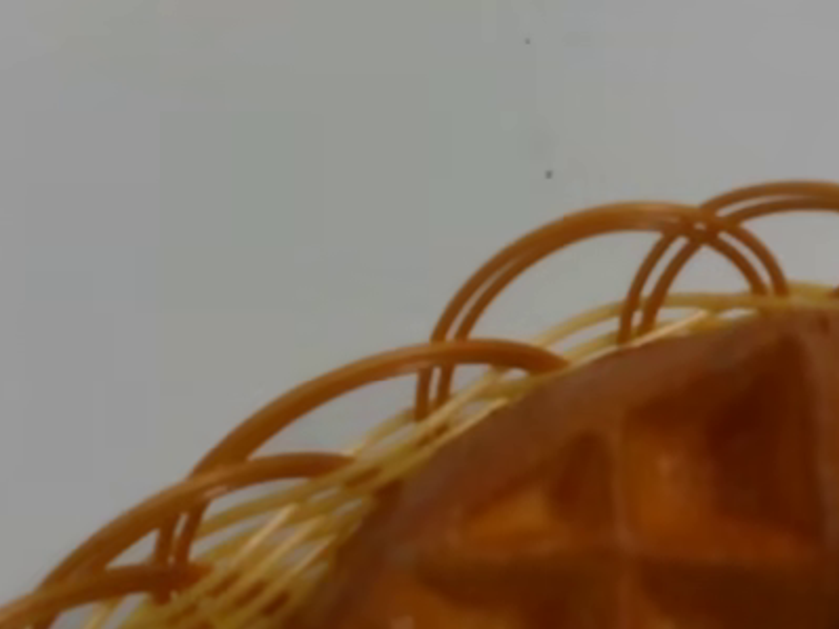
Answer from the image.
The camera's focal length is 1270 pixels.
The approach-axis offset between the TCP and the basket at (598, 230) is 11.2 cm.
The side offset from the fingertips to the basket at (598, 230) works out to 2.6 cm right.
